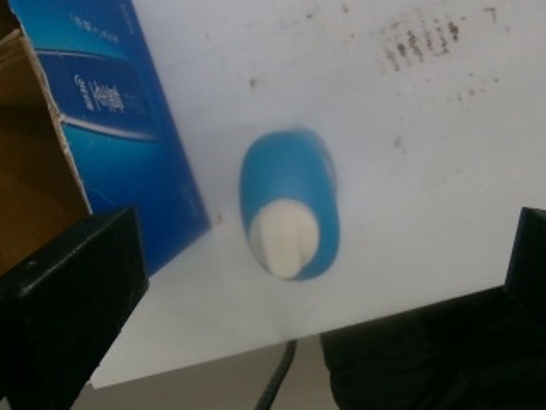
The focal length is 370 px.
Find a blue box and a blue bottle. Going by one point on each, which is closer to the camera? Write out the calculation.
Blue box: at (110, 111), depth: about 25.1 cm
Blue bottle: at (290, 204), depth: about 17.6 cm
Compare the depths: 17.6 < 25.1
Closer to the camera: blue bottle
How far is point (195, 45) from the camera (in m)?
0.341
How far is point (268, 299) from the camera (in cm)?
38.5
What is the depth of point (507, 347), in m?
0.479
